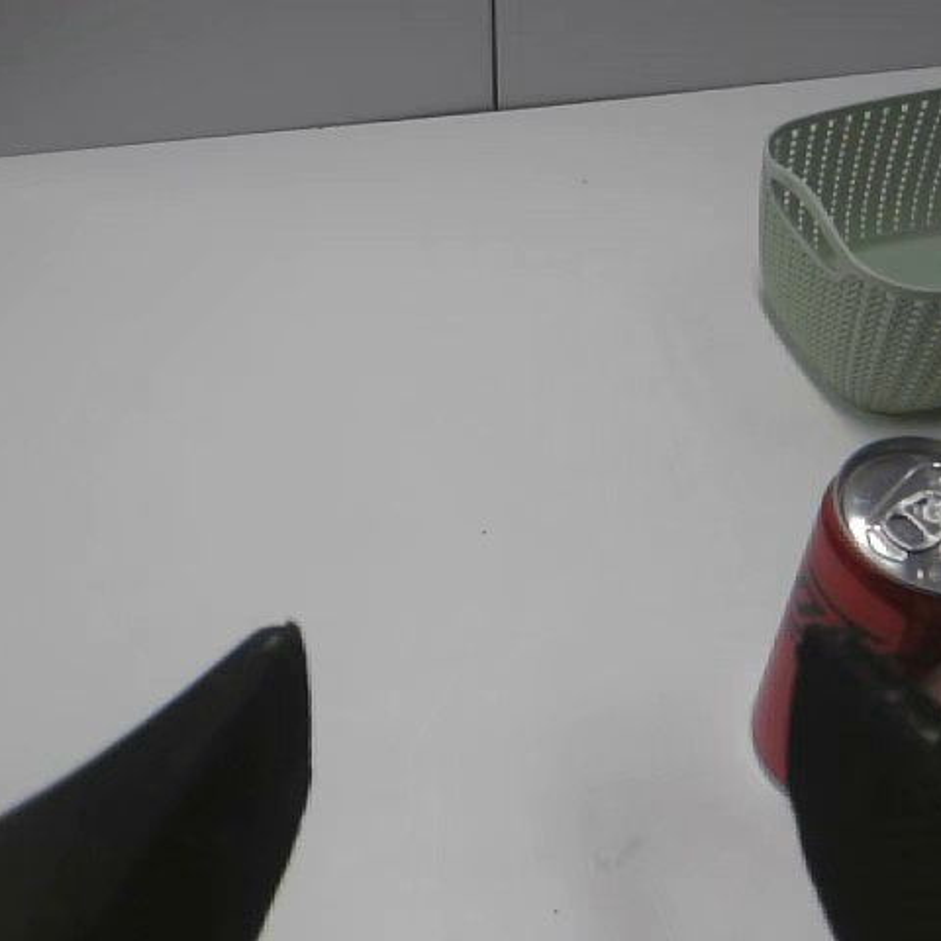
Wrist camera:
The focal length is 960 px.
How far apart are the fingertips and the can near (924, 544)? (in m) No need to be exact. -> 0.17 m.
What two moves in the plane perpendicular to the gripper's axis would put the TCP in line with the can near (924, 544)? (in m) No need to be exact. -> Right by 0.10 m, then down by 0.04 m.
